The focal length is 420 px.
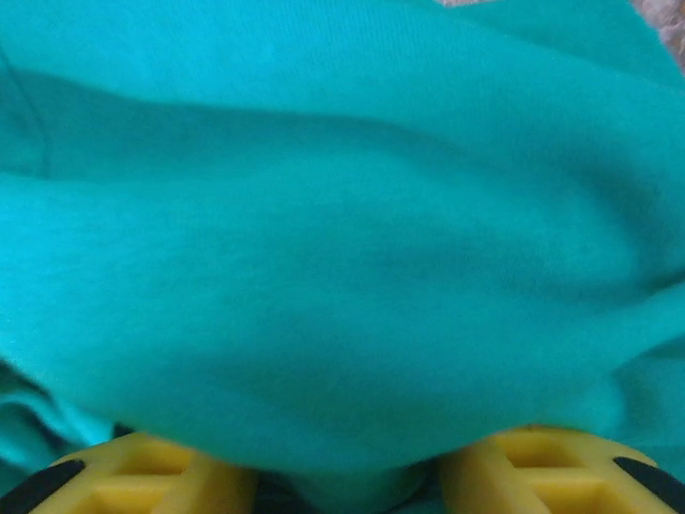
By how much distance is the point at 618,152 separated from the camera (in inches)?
2.98

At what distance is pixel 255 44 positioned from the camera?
0.259ft

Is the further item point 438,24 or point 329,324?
point 438,24

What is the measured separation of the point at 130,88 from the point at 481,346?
79 millimetres

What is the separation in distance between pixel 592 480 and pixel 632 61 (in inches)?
3.53

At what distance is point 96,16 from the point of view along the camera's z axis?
0.262 feet

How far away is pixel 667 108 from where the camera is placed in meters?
0.076

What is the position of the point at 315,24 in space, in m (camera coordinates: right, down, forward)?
(-0.005, -0.044, 0.078)

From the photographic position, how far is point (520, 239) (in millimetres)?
69

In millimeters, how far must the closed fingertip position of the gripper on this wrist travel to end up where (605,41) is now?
103

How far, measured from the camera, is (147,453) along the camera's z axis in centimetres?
7.1

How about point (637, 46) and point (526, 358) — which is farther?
point (637, 46)

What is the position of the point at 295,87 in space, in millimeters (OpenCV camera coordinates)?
(-9, -32, 79)

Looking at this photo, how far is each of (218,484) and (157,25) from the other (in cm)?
8.3

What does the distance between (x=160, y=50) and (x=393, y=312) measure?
6.7 cm

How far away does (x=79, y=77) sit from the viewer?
0.260ft

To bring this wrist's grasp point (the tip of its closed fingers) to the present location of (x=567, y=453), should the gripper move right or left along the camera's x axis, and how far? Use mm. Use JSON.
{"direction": "right", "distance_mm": 35}

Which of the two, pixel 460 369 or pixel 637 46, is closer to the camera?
pixel 460 369

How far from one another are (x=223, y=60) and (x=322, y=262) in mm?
47

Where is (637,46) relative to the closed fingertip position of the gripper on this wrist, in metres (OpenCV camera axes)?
(0.065, -0.083, 0.000)

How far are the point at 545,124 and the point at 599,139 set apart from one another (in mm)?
10

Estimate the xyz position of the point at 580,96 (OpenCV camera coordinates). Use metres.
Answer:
(0.044, -0.030, 0.077)

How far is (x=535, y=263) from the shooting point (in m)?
0.069

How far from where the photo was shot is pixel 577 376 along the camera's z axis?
0.221ft
